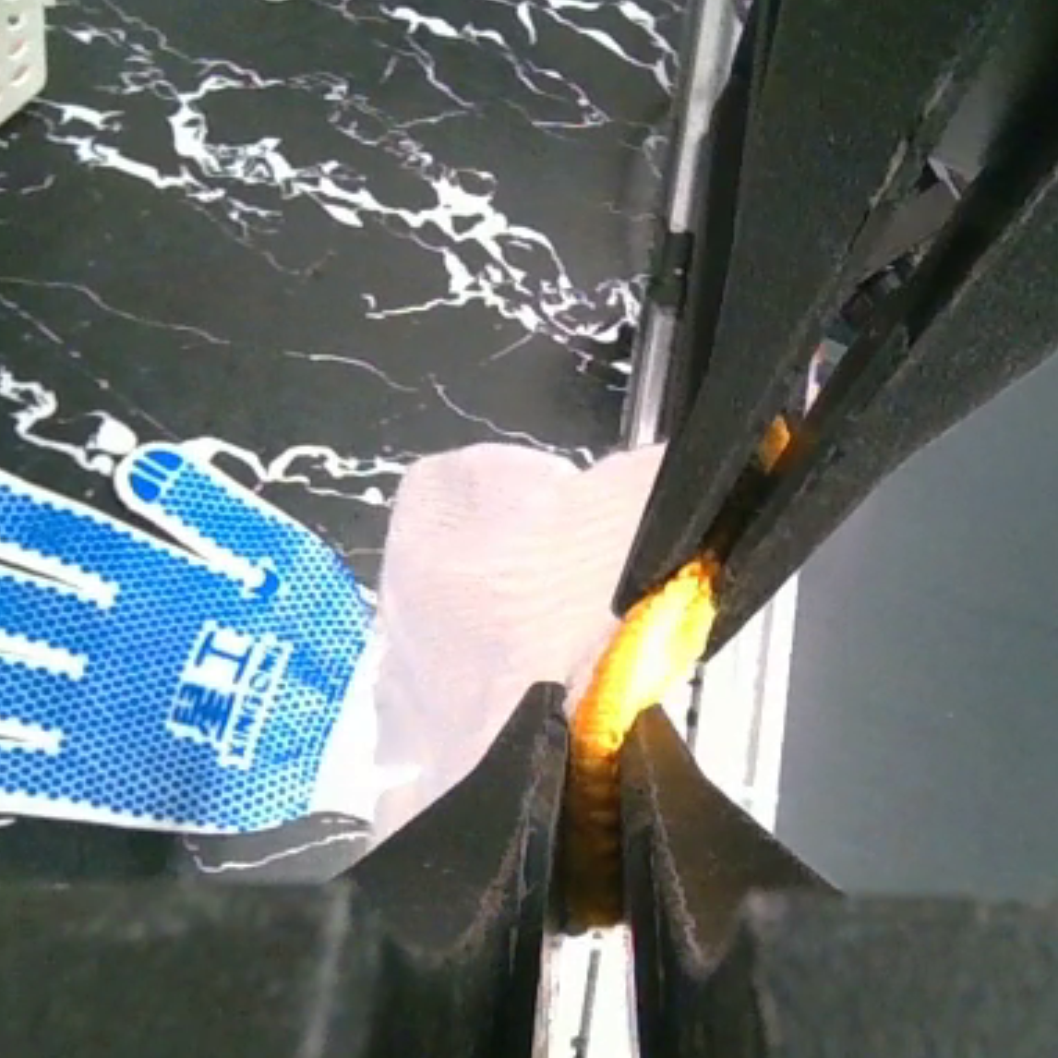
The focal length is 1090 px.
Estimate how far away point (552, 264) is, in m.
0.499
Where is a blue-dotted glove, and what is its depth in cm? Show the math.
Pixel: (117, 677)
Edge pixels: (64, 814), (90, 510)
Size in the image = sqrt((90 - 64)^2 + (814 - 510)^2) = 305 px
Real size: about 10.7 cm
Depth = focal length * real size / size in the image = 1090 * 10.7 / 305 = 38.2 cm
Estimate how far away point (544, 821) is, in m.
0.098
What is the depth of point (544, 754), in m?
0.115
